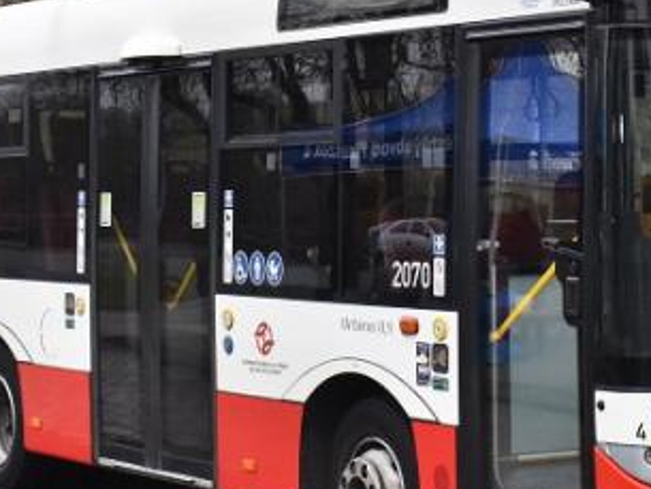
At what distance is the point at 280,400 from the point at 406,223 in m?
1.34

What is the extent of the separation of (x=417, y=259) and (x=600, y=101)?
4.69 feet

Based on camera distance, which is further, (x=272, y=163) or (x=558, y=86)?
(x=272, y=163)

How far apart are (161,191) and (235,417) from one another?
139cm

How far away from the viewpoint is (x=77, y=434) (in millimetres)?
11919

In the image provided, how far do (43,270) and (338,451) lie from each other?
3.21 meters

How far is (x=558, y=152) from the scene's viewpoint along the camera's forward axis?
8.27m

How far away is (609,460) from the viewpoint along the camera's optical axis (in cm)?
791

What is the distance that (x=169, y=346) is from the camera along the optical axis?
11.0 meters

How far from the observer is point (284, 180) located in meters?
10.1

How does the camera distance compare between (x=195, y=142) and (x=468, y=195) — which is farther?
(x=195, y=142)

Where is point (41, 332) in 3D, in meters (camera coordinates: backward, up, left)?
(-12.31, -0.50, 1.64)

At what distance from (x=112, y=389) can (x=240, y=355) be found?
55.0 inches

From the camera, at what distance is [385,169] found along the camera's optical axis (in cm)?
935

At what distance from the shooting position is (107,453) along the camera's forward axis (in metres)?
11.6

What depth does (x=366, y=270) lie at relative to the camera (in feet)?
31.0

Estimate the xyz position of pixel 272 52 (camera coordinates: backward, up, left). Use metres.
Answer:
(-10.27, 0.93, 0.26)

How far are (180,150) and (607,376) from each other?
371cm

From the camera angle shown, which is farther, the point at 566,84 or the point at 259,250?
the point at 259,250

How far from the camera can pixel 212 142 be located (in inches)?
421

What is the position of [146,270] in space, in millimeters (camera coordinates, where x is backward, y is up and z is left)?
(-11231, -135, 945)
